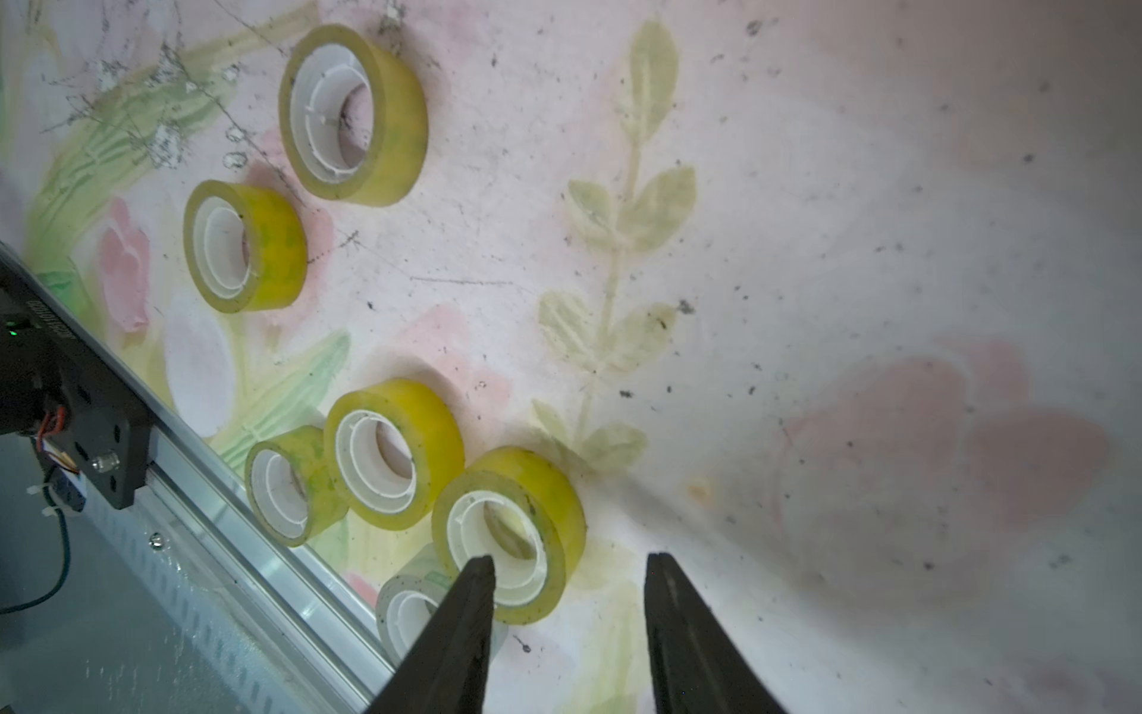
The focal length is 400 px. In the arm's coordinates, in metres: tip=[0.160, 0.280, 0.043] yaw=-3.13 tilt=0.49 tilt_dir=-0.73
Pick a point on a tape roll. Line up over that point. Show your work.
Tape roll: pixel (339, 63)
Where the gripper would land: (606, 507)
Offset right in the image ~ -0.082 m
Offset up in the image ~ 0.126 m
Image right, in the arm's axes = (cos(yaw), sin(yaw)) = (cos(-3.13), sin(-3.13)) = (-1.000, -0.012)
Image up, in the arm's axes = (-sin(yaw), cos(yaw)) = (0.012, -1.000)
Move = offset right * image right + offset up * image up = -0.082 * (-1.000, -0.012) + 0.126 * (0.012, -1.000) = (0.084, -0.125) m
New position = tip + move = (0.160, 0.280) + (0.084, -0.125) = (0.244, 0.155) m
Distance to move = sqrt(0.084**2 + (-0.125)**2) = 0.151 m
Lined up before moving (within 0.02 m)? 0.151 >= 0.02, so no
